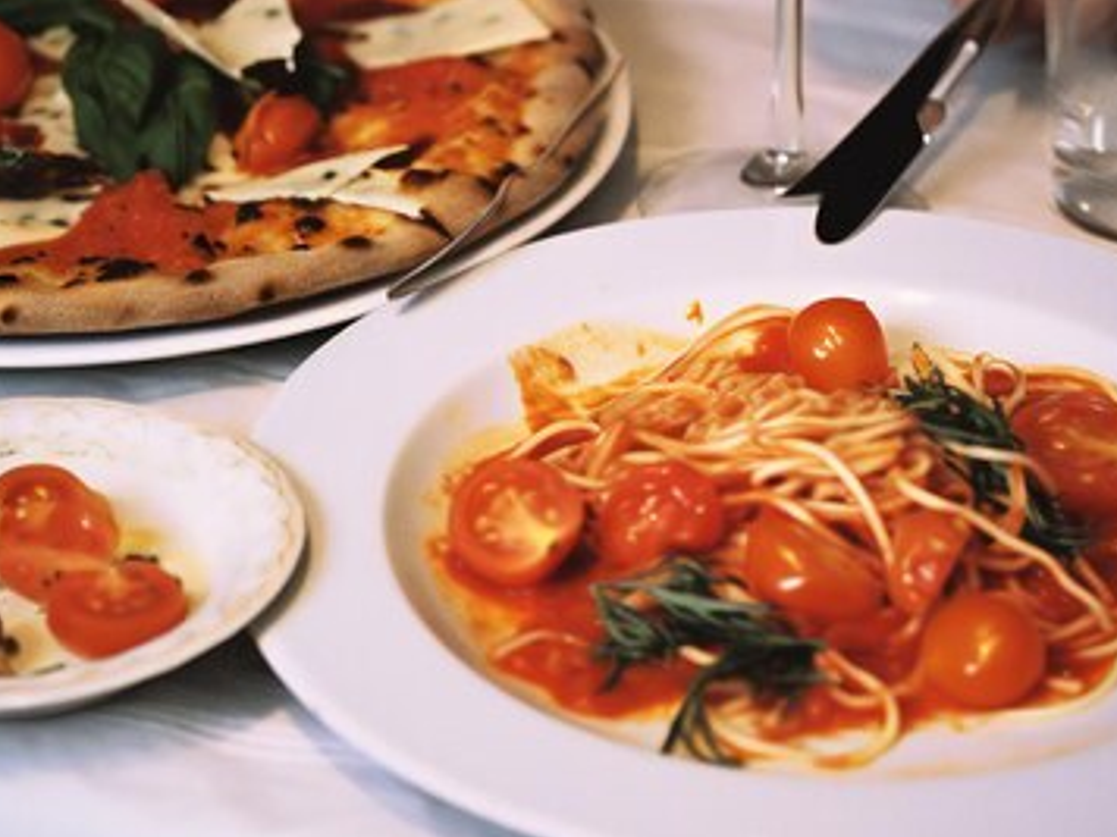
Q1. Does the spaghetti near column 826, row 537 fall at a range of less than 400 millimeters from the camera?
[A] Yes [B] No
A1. [B] No

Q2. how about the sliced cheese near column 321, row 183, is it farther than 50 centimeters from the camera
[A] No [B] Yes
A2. [B] Yes

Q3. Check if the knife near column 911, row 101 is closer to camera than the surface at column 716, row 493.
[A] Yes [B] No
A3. [B] No

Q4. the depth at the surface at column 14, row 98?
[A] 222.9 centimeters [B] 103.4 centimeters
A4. [B] 103.4 centimeters

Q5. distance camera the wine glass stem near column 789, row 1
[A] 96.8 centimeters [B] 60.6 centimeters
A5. [A] 96.8 centimeters

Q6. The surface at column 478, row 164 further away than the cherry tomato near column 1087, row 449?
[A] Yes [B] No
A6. [A] Yes

